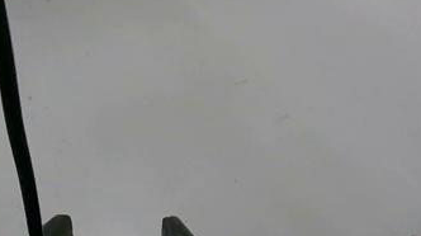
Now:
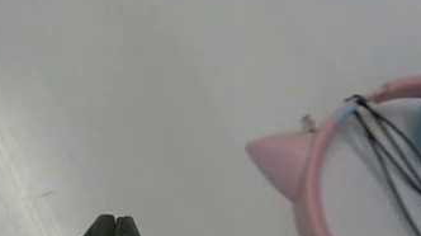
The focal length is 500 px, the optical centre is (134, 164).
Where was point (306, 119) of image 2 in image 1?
out of view
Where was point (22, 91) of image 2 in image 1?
[146, 219]
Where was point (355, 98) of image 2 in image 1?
out of view
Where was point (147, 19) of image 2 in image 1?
[251, 159]
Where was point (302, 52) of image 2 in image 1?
[399, 180]
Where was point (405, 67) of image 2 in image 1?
out of view
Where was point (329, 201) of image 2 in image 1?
out of view
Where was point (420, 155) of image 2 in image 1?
out of view
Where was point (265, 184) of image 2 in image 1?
out of view
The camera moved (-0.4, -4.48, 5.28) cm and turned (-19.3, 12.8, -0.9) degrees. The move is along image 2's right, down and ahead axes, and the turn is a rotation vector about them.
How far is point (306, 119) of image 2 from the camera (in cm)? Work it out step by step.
Match in image 1: out of view, so can't triangulate
Depth ≈ 39.0 cm
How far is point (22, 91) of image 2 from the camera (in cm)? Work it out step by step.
Match in image 1: (146, 219)
Lens distortion: small
With the camera's turn undone = (146, 219) rotated by (19.3, -12.8, 0.9) degrees = (31, 46)
Disparity in y = 46 - 91 = -45 px
Pixels from centre = 46 - 164 = -118 px
Depth = (focal length * move down - pixels from centre * move ahead) / disparity = (500 * (-4.48) - (-118) * 5.28) / (-45) = (-2240 - (-623.04)) / (-45) = -1616.96 / (-45) = 35.9 cm
